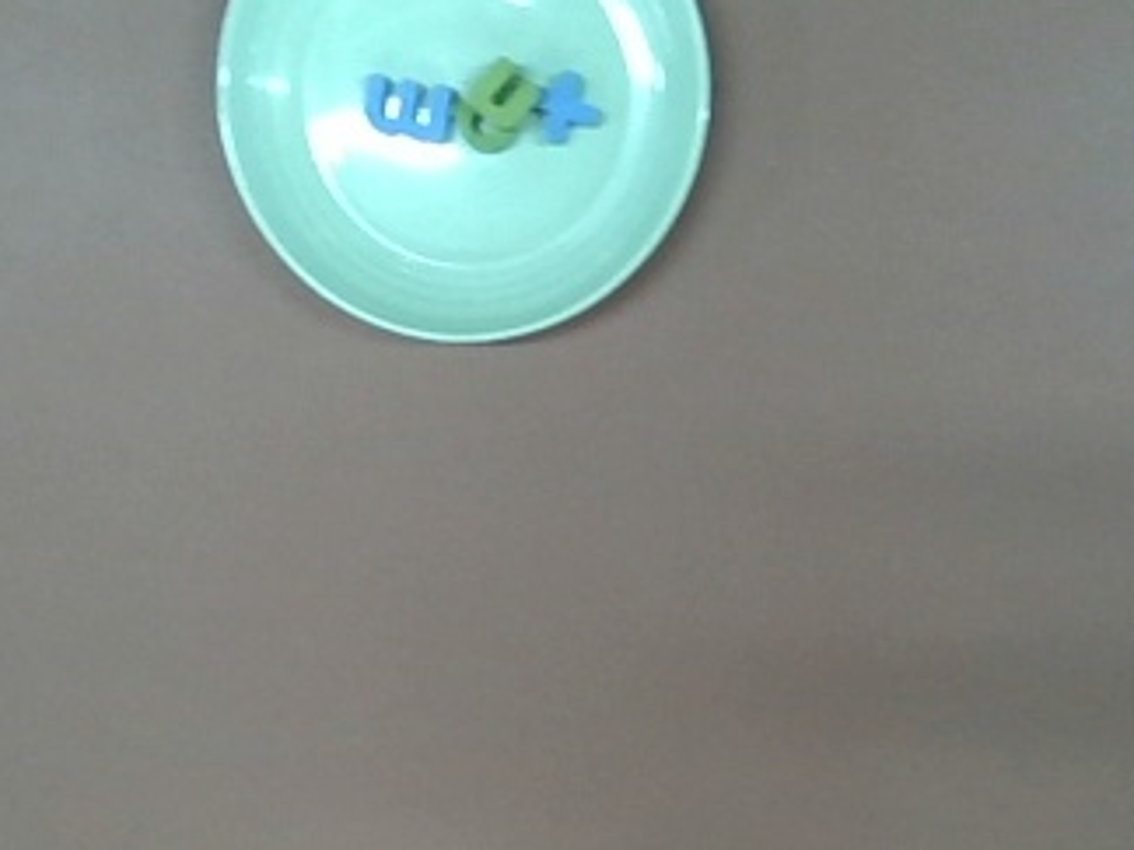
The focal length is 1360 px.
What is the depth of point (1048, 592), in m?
0.61
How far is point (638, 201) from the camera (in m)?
0.56
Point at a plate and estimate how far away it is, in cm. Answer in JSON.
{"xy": [460, 61], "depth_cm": 56.6}
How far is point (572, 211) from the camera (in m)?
0.57
